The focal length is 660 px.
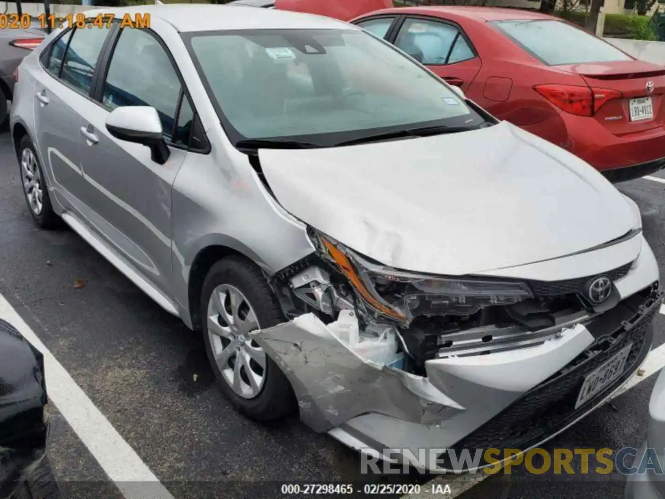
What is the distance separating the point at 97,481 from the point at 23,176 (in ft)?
10.5

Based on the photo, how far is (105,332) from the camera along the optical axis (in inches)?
141

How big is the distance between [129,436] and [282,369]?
92 centimetres

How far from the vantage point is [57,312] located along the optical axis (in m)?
3.80

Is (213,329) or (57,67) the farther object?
(57,67)

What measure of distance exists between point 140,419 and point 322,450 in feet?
2.70

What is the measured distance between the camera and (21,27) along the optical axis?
8.21m

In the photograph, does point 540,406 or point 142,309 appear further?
point 142,309

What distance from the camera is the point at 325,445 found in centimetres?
271

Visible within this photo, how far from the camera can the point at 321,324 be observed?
2.12 metres

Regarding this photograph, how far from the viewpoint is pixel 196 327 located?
3010mm

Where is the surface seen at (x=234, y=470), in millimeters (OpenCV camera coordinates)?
(-380, 860, 2577)

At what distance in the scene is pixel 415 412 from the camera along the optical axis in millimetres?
2076

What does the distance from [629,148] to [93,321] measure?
3.72m

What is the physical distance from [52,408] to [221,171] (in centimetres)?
130

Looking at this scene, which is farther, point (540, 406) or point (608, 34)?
point (608, 34)

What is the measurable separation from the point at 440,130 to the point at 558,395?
1485 mm

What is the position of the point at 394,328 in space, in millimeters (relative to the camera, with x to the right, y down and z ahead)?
(200, 256, 2111)

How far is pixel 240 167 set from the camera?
2.61 meters

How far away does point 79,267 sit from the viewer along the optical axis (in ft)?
14.3

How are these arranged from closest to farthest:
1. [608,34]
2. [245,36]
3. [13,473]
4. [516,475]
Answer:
[13,473] < [516,475] < [245,36] < [608,34]

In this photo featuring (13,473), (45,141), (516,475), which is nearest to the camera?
(13,473)

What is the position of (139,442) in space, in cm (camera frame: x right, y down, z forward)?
(-79, 79, 275)
